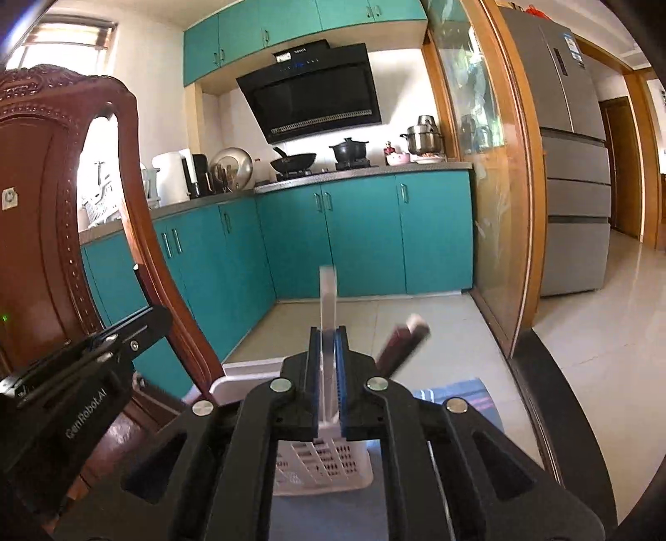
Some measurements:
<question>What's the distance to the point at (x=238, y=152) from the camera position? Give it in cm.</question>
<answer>147.1 cm</answer>
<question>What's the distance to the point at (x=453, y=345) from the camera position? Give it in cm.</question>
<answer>106.5 cm</answer>
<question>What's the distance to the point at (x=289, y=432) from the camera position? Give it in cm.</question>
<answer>6.7 cm</answer>
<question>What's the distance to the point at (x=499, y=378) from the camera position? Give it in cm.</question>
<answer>80.3 cm</answer>
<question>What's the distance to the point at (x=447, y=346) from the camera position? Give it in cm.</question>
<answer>107.1 cm</answer>
